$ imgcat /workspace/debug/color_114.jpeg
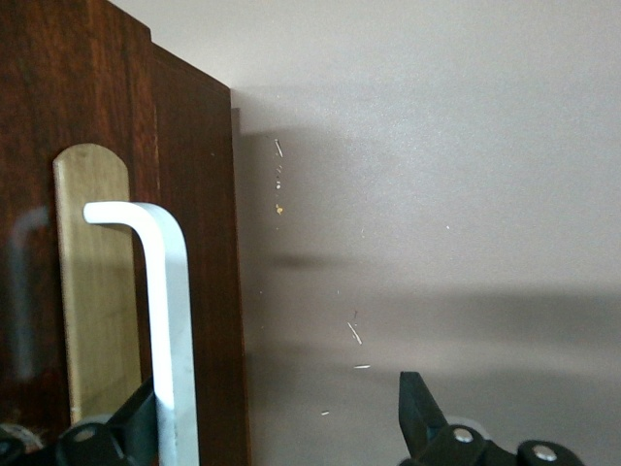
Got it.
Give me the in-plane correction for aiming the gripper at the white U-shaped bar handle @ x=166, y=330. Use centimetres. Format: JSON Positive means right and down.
{"right_cm": -4, "down_cm": -4}
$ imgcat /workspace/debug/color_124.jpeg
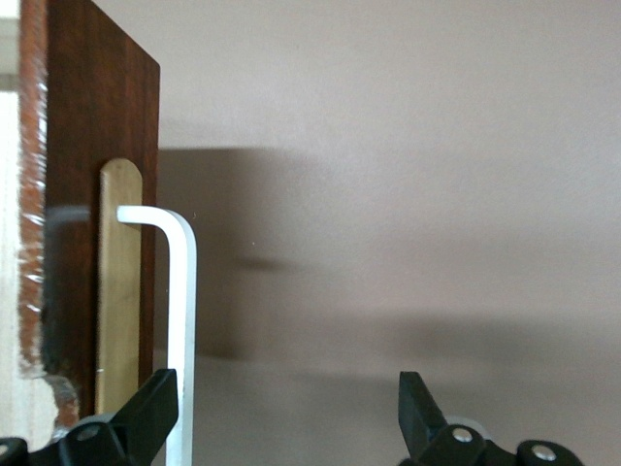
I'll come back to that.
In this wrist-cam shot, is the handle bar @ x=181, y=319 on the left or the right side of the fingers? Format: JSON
{"estimate": "left"}
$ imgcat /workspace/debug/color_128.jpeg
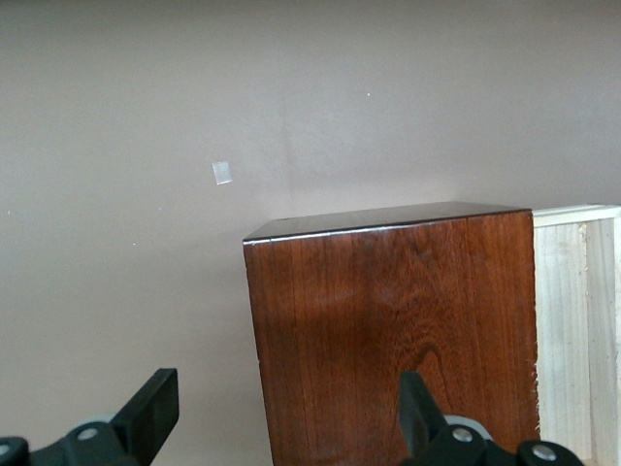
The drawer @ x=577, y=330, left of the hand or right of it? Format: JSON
{"estimate": "right"}
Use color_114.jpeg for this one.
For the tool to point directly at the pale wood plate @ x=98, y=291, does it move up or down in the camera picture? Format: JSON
{"estimate": "up"}
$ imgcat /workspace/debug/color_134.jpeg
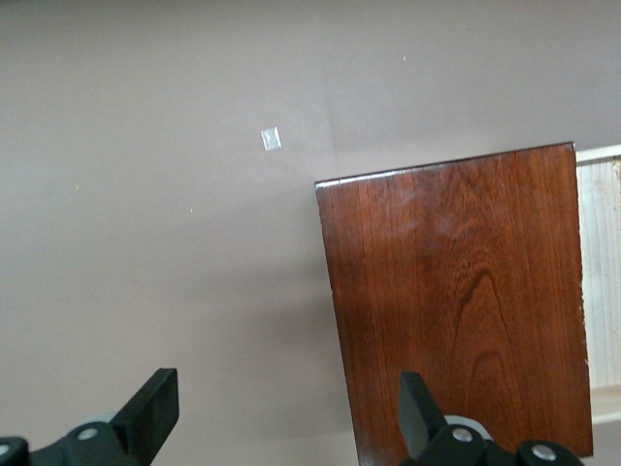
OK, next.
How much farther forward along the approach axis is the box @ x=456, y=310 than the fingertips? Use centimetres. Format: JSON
{"estimate_cm": 22}
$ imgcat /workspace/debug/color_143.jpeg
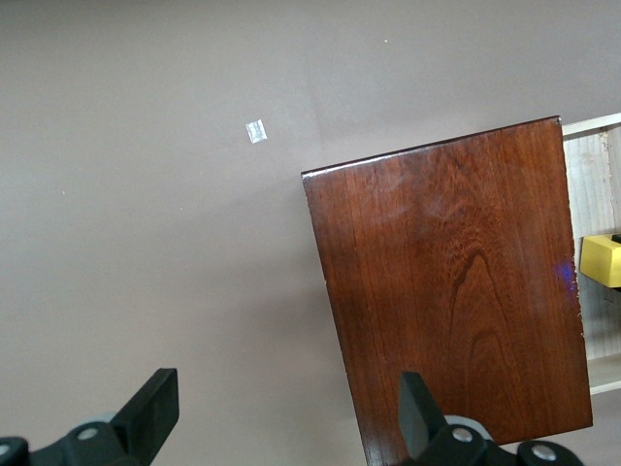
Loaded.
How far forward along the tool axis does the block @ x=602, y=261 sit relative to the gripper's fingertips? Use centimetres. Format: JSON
{"estimate_cm": 27}
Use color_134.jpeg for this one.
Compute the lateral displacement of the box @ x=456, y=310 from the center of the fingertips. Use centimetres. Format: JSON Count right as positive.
{"right_cm": 16}
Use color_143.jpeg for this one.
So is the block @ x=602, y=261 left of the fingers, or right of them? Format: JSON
{"estimate": "right"}
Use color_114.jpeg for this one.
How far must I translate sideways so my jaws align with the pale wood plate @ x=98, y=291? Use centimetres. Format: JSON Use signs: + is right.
{"right_cm": -7}
